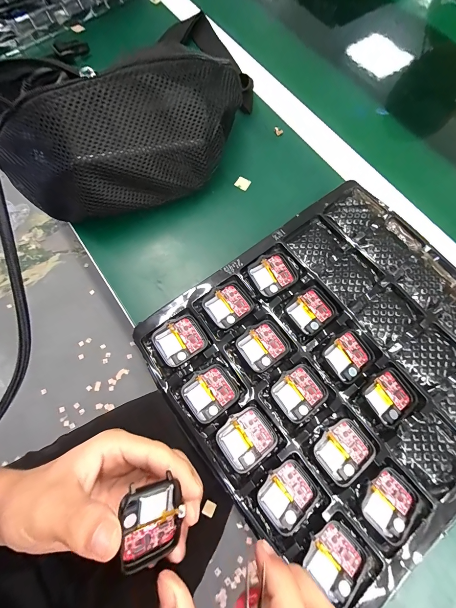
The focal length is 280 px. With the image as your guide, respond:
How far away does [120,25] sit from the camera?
44.0 centimetres

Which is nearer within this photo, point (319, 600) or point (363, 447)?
point (319, 600)

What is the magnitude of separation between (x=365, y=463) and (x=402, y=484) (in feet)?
0.106

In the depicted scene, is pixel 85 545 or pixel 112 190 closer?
pixel 85 545

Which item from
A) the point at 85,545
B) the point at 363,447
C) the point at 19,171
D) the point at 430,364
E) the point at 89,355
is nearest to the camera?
the point at 85,545

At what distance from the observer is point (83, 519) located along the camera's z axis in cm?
15.3

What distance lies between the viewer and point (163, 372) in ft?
0.787

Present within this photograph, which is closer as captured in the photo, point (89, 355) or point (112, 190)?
point (112, 190)

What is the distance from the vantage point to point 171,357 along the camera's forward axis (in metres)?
0.238

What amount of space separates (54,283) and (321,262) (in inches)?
40.27

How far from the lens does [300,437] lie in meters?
0.218

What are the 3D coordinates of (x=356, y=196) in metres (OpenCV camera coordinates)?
(0.141, -0.118, 0.302)

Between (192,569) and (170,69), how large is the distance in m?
0.542

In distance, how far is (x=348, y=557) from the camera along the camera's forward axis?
0.198 m

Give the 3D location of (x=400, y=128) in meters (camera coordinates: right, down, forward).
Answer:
(0.541, -0.552, 0.865)

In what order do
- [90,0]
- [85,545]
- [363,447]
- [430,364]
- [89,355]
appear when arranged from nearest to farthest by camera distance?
[85,545] → [363,447] → [430,364] → [90,0] → [89,355]

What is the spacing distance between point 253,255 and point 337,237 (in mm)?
93

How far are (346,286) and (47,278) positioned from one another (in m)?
1.065

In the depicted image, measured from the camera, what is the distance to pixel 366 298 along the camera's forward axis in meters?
0.265

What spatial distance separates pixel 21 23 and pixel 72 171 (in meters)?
0.326

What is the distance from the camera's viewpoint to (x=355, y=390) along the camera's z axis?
0.763 feet

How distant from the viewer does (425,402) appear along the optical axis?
0.230m

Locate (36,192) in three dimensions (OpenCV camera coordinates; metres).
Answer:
(-0.193, -0.113, 0.278)
